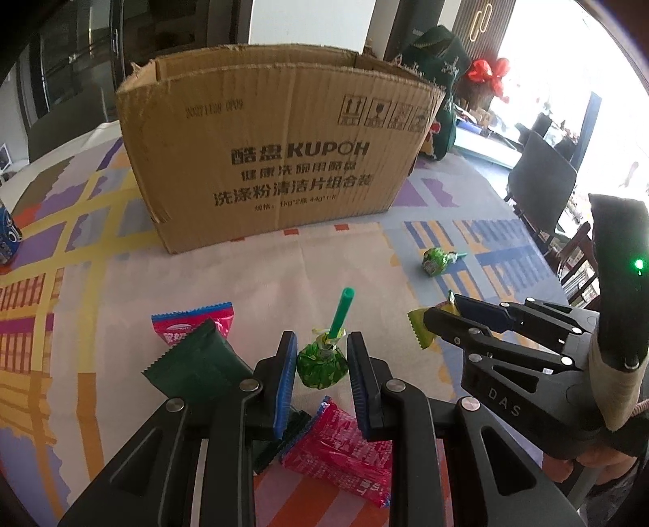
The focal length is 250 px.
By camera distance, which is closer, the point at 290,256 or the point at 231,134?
the point at 231,134

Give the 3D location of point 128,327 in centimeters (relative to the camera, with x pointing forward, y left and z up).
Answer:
(14.9, 15.1, -4.1)

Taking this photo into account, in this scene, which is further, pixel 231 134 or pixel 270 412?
pixel 231 134

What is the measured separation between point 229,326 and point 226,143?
115 mm

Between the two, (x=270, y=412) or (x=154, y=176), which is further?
(x=154, y=176)

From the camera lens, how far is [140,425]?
0.113 m

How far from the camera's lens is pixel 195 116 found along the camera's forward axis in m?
0.103

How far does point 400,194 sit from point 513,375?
0.253 m

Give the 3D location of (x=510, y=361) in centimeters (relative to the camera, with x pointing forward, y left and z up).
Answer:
(9.5, -9.6, -4.4)

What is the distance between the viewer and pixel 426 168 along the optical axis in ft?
1.132

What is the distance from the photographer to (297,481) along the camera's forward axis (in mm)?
117

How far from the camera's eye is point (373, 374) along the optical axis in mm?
83

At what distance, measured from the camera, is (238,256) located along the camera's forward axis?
202 millimetres

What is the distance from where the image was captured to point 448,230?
0.883 ft

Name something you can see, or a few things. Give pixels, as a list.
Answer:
- patterned cloth (81,226)

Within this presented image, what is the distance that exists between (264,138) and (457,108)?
2.476 m

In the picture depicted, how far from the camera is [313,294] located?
19.4 cm

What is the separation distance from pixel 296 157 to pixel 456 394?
0.218 metres
